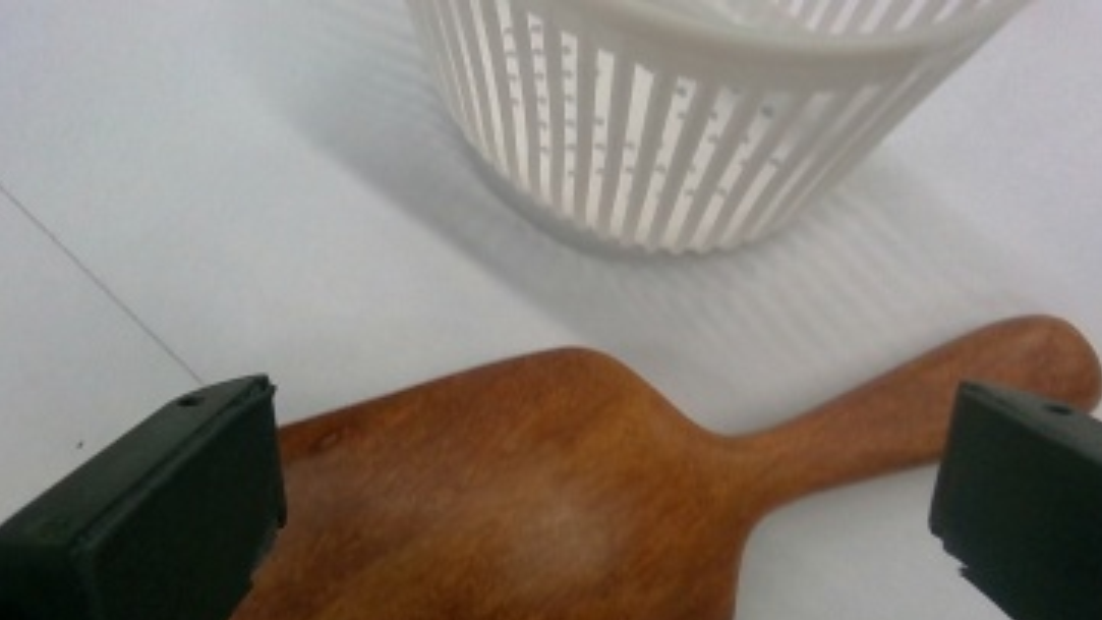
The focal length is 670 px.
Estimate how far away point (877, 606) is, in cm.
16.6
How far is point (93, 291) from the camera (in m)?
0.192
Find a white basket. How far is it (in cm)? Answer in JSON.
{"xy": [667, 117], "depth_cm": 11.8}
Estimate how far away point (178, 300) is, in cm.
19.1
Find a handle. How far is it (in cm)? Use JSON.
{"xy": [874, 435], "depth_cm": 15.2}
